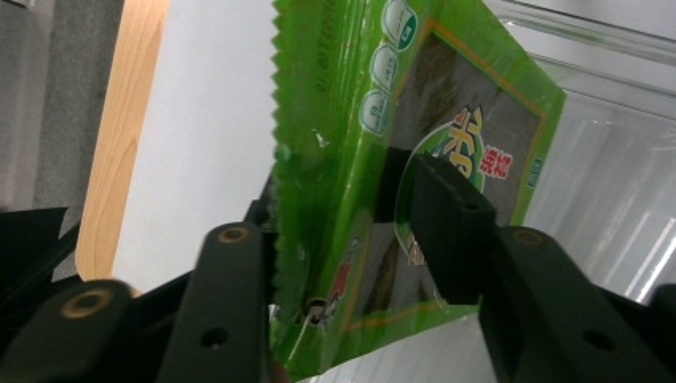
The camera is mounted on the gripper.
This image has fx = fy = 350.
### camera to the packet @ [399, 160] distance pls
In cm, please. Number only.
9.3

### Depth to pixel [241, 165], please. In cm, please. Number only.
22.6

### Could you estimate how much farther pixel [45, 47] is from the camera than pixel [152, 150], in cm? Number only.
91.4

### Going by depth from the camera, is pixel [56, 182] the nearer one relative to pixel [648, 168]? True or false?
false

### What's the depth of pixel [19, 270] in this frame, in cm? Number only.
92.6

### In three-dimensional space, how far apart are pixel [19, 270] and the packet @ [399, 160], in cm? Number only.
122.6

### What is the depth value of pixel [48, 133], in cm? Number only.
120.4

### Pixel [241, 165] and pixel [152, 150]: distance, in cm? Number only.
7.7

